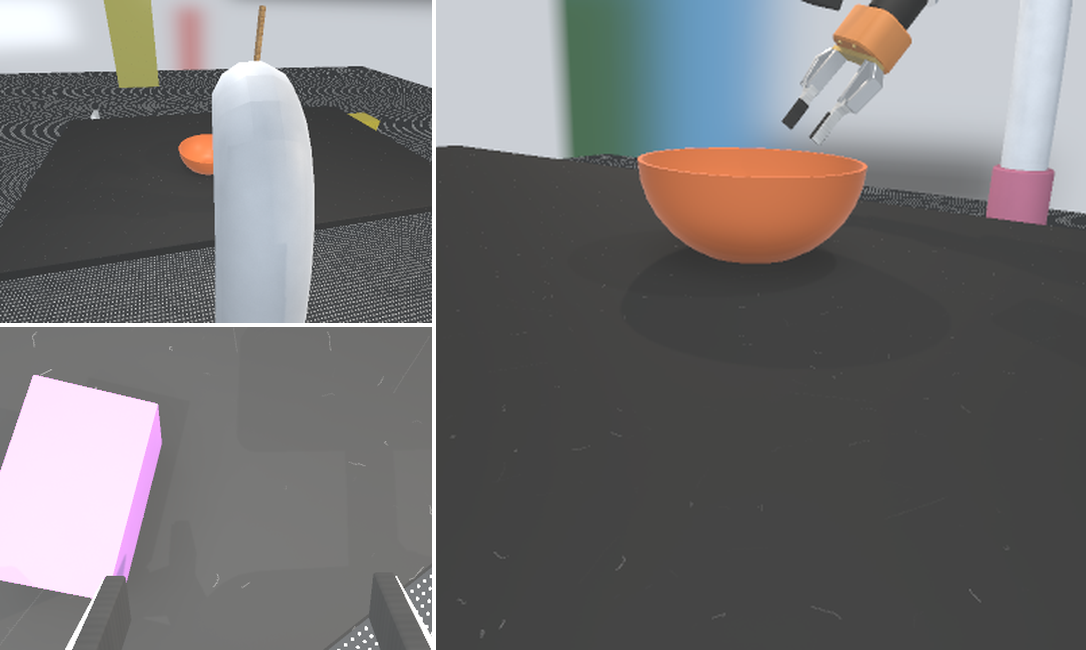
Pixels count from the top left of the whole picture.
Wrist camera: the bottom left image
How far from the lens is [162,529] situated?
0.710 ft

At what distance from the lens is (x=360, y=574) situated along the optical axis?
0.721 ft

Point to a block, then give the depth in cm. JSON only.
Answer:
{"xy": [69, 489], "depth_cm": 16.5}

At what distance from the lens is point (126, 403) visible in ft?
0.564

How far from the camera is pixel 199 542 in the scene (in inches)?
8.53

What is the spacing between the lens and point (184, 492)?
22.0 centimetres

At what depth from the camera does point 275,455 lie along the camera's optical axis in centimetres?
22.7

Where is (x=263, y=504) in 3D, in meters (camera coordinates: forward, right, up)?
(0.222, 0.023, -0.007)

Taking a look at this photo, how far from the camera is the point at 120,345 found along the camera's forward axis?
0.231m

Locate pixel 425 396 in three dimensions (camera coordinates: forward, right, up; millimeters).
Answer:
(240, 110, 49)

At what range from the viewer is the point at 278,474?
0.225 m
